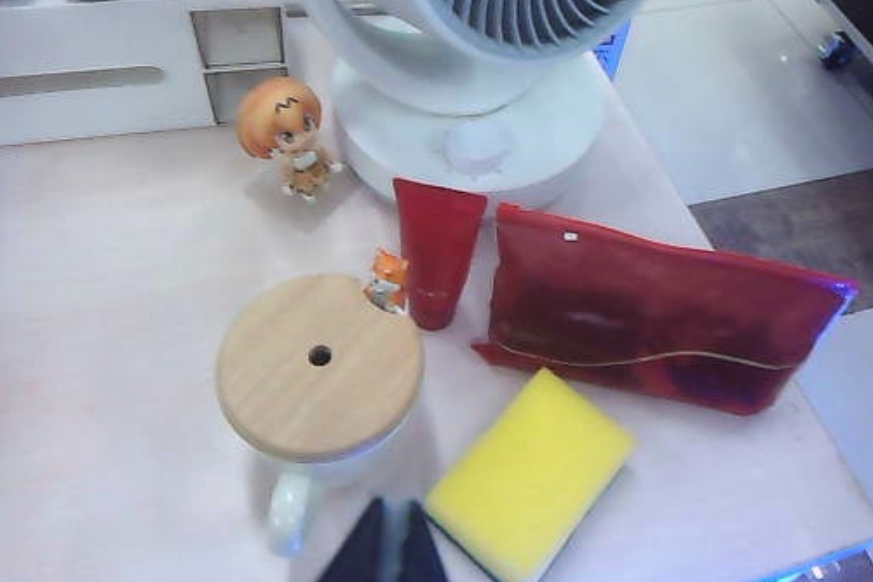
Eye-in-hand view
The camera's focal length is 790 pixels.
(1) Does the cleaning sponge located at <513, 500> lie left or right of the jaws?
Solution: From the hand's current position, the cleaning sponge located at <513, 500> is to the right.
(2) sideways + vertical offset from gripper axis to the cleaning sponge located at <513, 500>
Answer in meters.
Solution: The in-plane displacement from the gripper axis to the cleaning sponge located at <513, 500> amounts to 0.029 m to the right and 0.266 m down.
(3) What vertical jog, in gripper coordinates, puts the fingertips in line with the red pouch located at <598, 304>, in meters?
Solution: For the arm to point straight at the red pouch located at <598, 304>, its up/down shift in the tool frame is 0.207 m down.
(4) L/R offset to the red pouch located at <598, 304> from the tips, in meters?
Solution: For the fingers to line up with the red pouch located at <598, 304>, the hand should shift 0.081 m to the right.
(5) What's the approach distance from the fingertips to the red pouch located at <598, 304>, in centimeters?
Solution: Along the tool axis, the red pouch located at <598, 304> sits beyond the tool tip by 31.2 cm.
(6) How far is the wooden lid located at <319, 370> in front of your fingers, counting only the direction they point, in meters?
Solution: In the pointing direction, the distance still to close between the jaws and the wooden lid located at <319, 370> is 0.241 m.
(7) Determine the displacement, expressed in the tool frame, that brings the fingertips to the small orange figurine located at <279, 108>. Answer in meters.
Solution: The TCP reaches the small orange figurine located at <279, 108> after a tool-frame translation of 0.117 m to the left, 0.120 m down and 0.398 m forward.
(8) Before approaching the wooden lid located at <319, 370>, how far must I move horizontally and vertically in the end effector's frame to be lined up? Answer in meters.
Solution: In the gripper frame, pointing the fingers straight at the wooden lid located at <319, 370> calls for a shift of 0.070 m to the left and 0.195 m down.
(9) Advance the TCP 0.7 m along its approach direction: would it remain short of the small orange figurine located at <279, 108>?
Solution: No.
